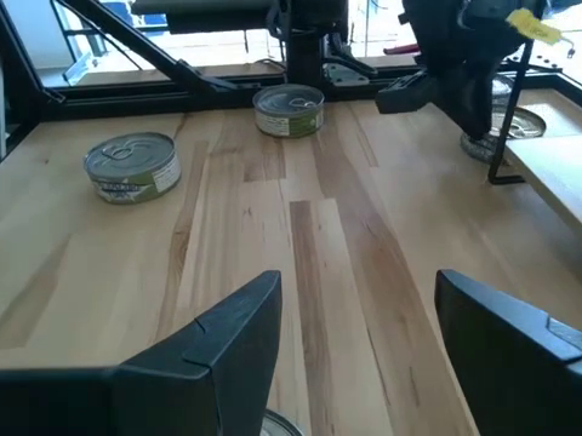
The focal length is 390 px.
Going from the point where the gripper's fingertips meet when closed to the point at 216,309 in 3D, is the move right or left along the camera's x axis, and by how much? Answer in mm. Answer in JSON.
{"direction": "left", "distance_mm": 36}

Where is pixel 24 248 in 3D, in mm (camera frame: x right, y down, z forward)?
(-222, 26, 350)

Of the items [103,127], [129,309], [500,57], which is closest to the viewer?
[129,309]

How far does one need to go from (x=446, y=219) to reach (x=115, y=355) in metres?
0.277

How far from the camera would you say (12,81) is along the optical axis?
0.499m

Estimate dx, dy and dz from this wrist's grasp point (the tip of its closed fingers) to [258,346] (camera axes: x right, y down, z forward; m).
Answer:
(-0.027, 0.007, -0.027)

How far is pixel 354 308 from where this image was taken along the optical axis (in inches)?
10.85

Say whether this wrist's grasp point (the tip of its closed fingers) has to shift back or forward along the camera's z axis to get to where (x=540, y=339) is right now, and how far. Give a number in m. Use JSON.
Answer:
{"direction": "back", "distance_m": 0.045}

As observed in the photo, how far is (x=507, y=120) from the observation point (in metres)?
0.339

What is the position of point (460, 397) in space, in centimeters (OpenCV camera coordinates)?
(9.9, 10.5, 22.0)

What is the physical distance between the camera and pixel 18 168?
17.88 inches

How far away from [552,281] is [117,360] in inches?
12.19

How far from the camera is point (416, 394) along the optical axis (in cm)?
22.4

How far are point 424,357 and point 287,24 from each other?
1.349 ft

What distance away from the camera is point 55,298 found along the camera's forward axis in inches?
11.96

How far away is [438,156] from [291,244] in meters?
0.206

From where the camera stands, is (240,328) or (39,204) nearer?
(240,328)

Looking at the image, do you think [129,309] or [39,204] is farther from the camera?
[39,204]

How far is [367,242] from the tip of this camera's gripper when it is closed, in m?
0.222

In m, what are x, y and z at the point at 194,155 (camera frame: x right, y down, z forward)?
(-0.107, -0.070, 0.455)

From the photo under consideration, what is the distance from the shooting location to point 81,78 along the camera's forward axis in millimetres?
646

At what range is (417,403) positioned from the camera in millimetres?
220

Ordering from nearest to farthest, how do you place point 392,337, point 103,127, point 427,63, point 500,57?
point 392,337 < point 500,57 < point 427,63 < point 103,127

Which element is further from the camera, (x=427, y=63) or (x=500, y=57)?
(x=427, y=63)

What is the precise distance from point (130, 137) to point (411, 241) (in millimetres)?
307

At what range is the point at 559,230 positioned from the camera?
31.9 centimetres

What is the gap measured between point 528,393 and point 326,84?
520 mm
